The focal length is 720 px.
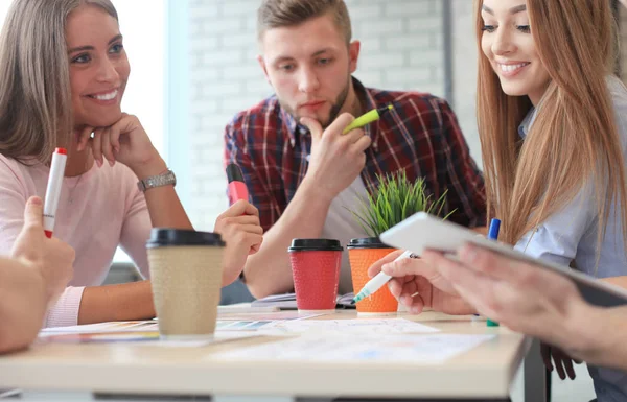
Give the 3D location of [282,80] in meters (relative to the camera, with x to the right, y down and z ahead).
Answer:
(-0.09, -0.34, 2.03)

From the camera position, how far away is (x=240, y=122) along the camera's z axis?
7.20 feet

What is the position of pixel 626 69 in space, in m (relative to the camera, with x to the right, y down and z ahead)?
(1.64, -0.69, 3.75)

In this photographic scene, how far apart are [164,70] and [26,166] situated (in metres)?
2.95

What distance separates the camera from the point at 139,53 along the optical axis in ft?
14.1

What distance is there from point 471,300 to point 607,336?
14 centimetres

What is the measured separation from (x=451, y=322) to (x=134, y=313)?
21.1 inches

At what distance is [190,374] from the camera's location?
553mm

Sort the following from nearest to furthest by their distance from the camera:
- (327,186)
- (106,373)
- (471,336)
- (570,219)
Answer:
1. (106,373)
2. (471,336)
3. (570,219)
4. (327,186)

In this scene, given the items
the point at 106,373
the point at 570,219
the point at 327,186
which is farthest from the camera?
the point at 327,186

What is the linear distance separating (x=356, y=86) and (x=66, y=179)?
98 cm

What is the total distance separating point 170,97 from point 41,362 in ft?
12.9

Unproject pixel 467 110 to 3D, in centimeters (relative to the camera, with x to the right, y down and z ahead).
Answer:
(85, -50, 394)

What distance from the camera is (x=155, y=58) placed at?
4.38m

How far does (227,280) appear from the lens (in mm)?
1350

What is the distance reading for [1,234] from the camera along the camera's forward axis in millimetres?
1363

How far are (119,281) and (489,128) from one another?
2.82 m

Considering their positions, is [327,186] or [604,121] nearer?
[604,121]

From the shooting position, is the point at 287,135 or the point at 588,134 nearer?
the point at 588,134

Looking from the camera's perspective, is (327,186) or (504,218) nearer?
(504,218)

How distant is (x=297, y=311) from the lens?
4.33 feet

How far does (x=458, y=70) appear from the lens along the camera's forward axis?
157 inches

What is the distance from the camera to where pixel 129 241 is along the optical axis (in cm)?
188
